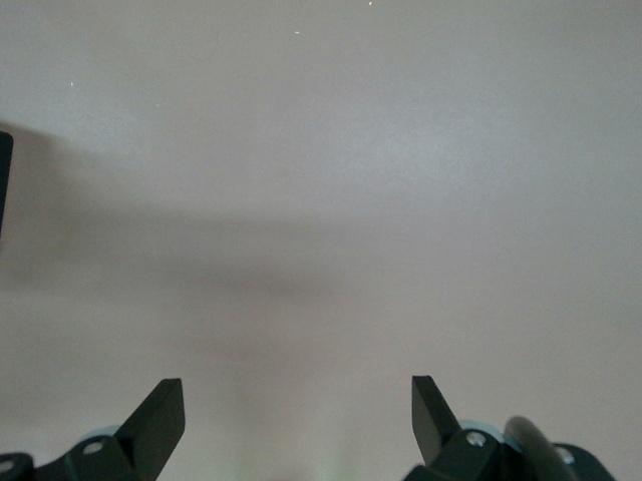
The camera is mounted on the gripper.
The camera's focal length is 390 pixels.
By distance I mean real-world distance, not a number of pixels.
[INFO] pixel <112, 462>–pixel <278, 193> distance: 52.8 cm
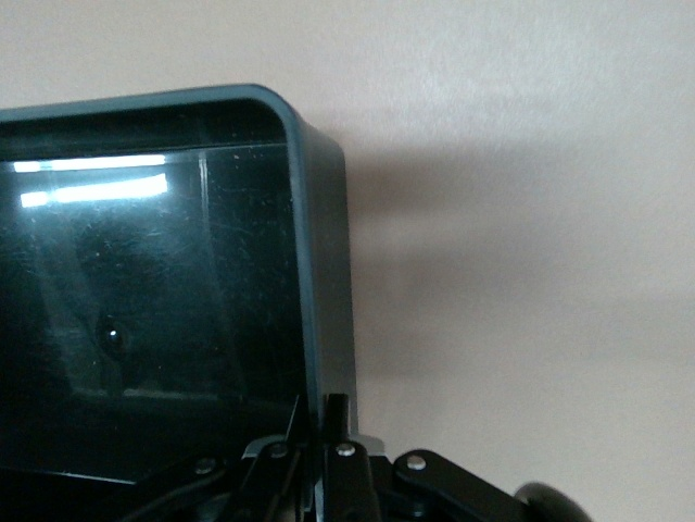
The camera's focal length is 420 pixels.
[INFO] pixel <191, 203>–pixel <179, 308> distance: 6.2 cm
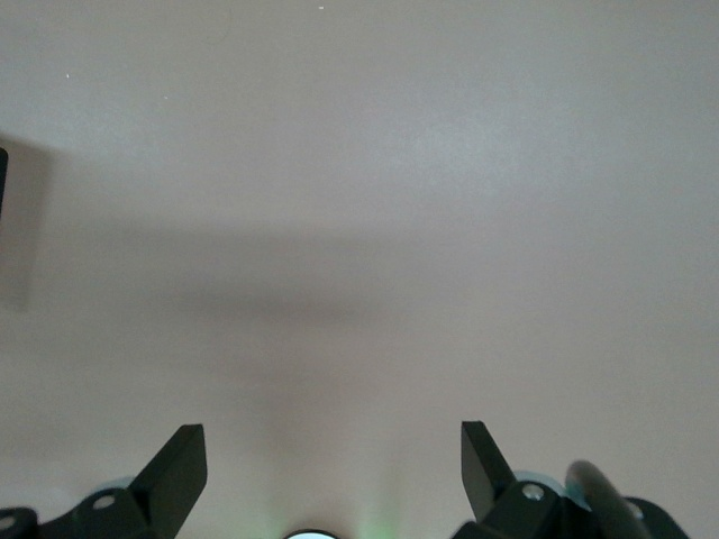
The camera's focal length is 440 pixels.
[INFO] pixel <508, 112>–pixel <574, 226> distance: 17.7 cm
